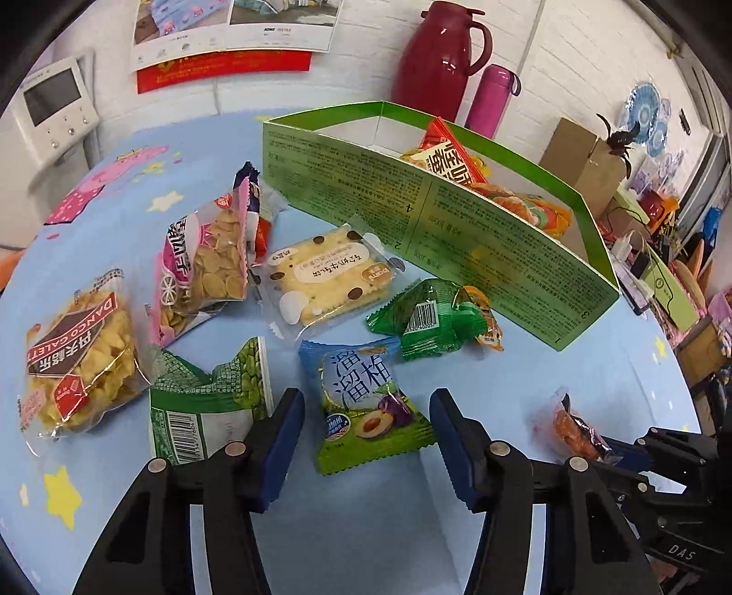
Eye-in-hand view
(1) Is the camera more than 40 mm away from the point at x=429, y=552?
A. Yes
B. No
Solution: A
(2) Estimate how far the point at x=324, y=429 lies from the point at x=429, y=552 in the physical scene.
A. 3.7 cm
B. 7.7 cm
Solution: B
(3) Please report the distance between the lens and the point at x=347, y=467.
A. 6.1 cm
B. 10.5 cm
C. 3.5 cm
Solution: B
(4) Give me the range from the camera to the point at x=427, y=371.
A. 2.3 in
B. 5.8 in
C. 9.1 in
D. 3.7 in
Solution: B
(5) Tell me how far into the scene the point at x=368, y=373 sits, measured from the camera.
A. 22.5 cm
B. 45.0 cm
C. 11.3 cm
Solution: C
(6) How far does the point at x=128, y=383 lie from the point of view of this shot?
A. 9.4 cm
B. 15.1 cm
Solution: A
